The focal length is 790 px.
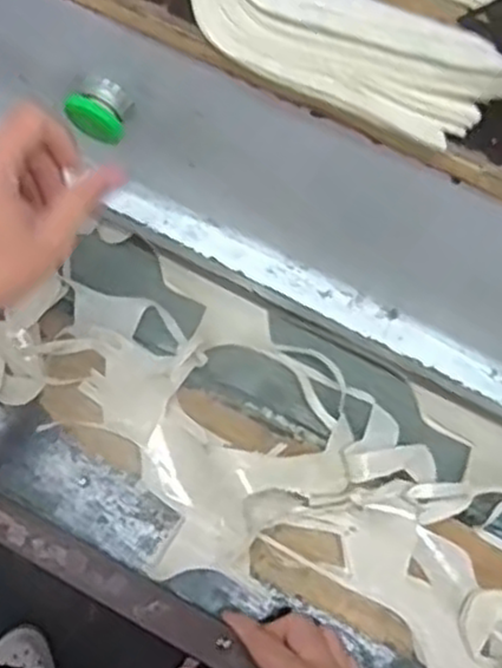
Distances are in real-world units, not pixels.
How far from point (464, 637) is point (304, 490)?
14.8 centimetres

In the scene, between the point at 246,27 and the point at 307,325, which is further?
the point at 307,325

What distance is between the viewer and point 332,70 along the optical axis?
0.347m

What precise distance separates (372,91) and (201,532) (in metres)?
0.343

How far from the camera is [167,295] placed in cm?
61.9

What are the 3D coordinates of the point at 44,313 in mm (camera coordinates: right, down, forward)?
(-163, -16, 611)

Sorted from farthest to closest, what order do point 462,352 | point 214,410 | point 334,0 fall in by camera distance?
point 214,410, point 462,352, point 334,0

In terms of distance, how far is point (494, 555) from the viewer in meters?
0.601

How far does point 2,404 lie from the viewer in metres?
0.597

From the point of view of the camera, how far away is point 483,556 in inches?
23.55

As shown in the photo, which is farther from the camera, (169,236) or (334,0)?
(169,236)

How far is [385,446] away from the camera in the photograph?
59.1 cm

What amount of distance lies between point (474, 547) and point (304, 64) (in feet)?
1.306

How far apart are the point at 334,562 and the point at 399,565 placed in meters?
0.046

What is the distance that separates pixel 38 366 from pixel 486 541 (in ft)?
1.186

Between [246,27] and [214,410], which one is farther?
[214,410]

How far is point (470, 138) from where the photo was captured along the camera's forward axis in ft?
1.152

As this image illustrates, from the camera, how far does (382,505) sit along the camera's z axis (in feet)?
1.932

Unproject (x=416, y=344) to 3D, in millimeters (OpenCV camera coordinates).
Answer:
(114, 6, 554)

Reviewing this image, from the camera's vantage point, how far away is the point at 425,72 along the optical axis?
1.129ft

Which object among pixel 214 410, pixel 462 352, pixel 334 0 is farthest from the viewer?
pixel 214 410

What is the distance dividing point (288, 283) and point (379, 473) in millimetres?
153

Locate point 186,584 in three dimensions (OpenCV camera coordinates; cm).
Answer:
(-4.7, 17.9, 57.1)
